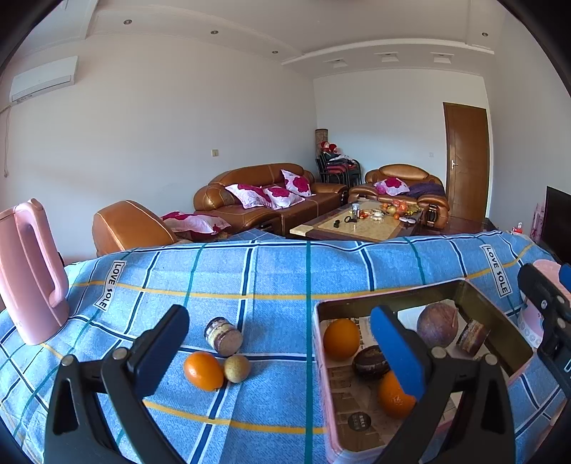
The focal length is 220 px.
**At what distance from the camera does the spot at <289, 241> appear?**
about 31 cm

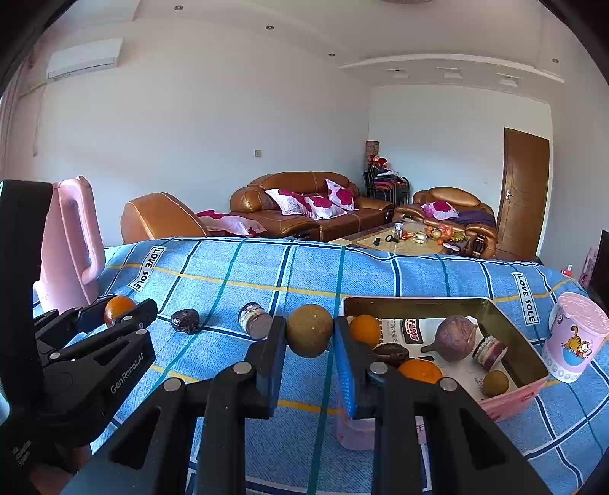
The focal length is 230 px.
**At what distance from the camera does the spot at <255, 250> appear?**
about 34 cm

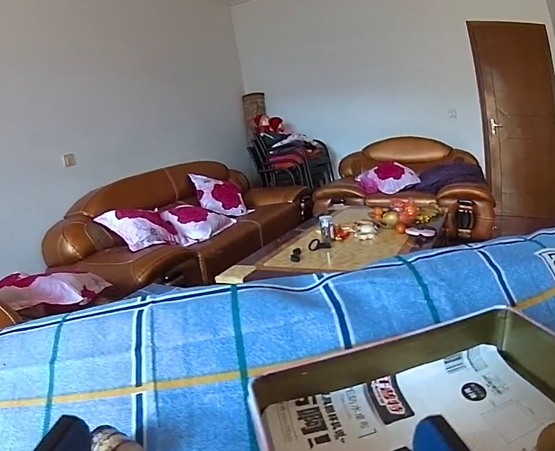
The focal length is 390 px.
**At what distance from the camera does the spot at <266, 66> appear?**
about 431 cm

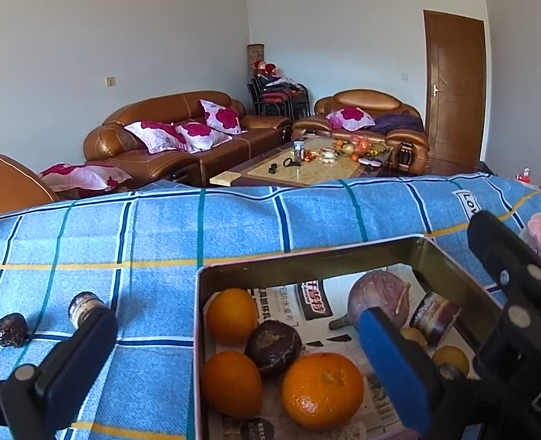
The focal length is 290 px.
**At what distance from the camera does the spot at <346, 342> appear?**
about 19 cm

